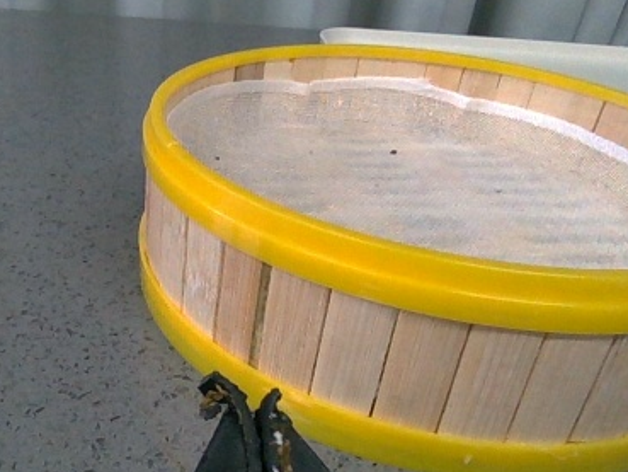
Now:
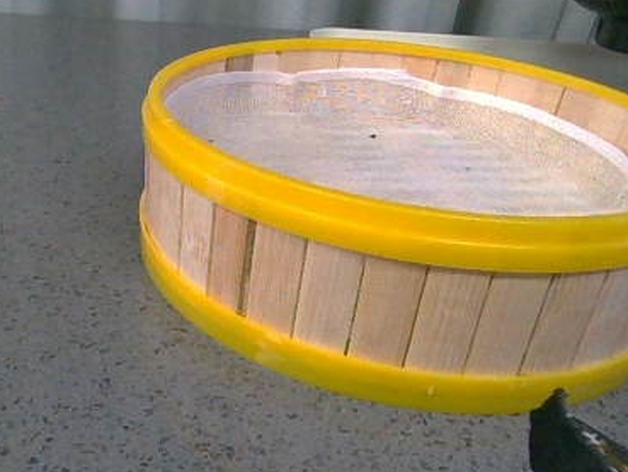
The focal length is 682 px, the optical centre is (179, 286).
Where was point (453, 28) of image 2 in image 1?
[470, 26]
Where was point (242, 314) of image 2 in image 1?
[253, 365]
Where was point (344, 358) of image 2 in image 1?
[369, 420]
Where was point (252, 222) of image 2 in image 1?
[266, 266]
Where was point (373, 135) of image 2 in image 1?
[393, 151]
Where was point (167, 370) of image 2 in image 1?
[168, 427]
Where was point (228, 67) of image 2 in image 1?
[237, 76]
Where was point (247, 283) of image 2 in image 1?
[259, 332]
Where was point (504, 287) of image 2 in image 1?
[559, 348]
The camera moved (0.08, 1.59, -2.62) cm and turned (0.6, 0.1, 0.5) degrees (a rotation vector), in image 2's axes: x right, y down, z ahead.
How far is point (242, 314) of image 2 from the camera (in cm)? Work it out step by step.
In image 1: (253, 365)
Lens distortion: small
Without the rotation = (253, 365) rotated by (-0.6, -0.1, -0.5) degrees = (253, 372)
Shift in y = 372 - 314 = 58 px
Pixels from centre = 372 - 286 = 86 px
Depth = (focal length × move down - pixels from centre × move ahead) / shift = (682 × 1.59 - 86 × (-2.62)) / 58 = (1084.38 - (-225.32)) / 58 = 1309.7 / 58 = 22.6 cm
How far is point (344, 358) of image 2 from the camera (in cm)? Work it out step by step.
In image 1: (369, 420)
Lens distortion: small
Without the rotation = (369, 420) rotated by (-0.6, -0.1, -0.5) degrees = (369, 426)
Shift in y = 426 - 358 = 68 px
Pixels from centre = 426 - 286 = 140 px
Depth = (focal length × move down - pixels from centre × move ahead) / shift = (682 × 1.59 - 140 × (-2.62)) / 68 = (1084.38 - (-366.8)) / 68 = 1451.18 / 68 = 21.3 cm
